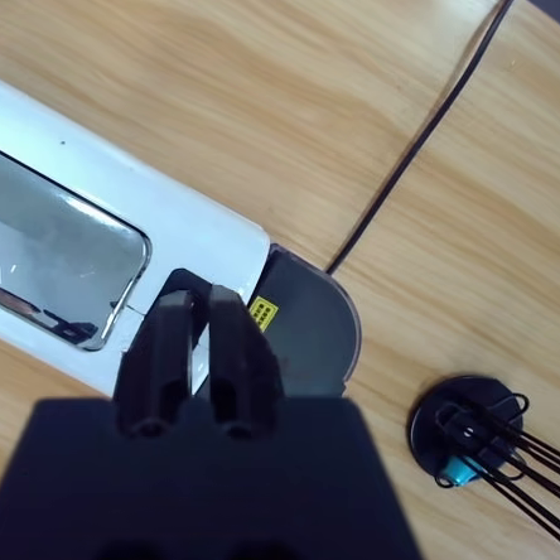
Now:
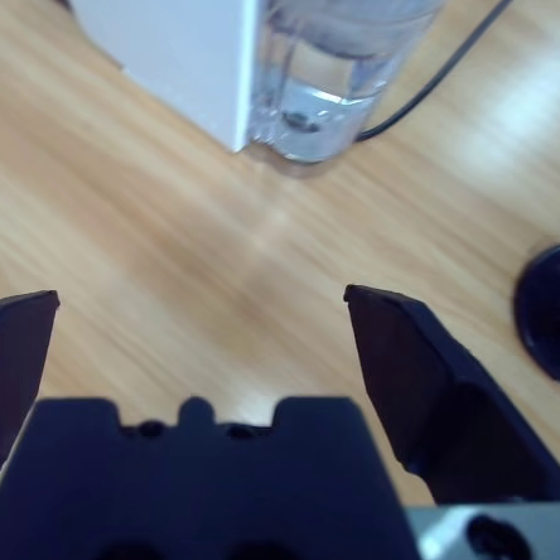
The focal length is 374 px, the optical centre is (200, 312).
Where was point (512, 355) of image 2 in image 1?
[406, 463]
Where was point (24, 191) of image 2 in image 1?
[15, 401]
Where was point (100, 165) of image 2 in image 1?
hidden
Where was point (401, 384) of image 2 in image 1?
on the gripper
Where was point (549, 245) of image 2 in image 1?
[436, 378]
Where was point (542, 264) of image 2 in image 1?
[428, 399]
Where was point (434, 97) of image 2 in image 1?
[340, 265]
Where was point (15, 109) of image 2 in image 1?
out of view
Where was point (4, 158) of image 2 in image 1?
out of view
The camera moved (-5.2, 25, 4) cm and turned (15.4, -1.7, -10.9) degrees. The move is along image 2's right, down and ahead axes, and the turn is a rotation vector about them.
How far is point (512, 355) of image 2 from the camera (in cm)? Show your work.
Match in image 1: (406, 463)
Lens distortion: small
With the camera's turn undone = (406, 463) rotated by (-15.4, 1.7, 10.9) degrees = (411, 650)
Disparity in y = 650 - 355 = 295 px
Pixels from centre = 650 - 312 = 338 px
Depth = (focal length × move down - pixels from centre × move ahead) / disparity = (374 × 25 - 338 × 4) / 295 = (9350 - 1352) / 295 = 7998 / 295 = 27.1 cm
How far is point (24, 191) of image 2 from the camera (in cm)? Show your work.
Match in image 1: (15, 401)
Lens distortion: small
With the camera's turn undone = (15, 401) rotated by (-15.4, 1.7, 10.9) degrees = (-12, 474)
Disparity in y = 474 - 191 = 283 px
Pixels from centre = 474 - 312 = 162 px
Depth = (focal length × move down - pixels from centre × move ahead) / disparity = (374 × 25 - 162 × 4) / 283 = (9350 - 648) / 283 = 8702 / 283 = 30.7 cm
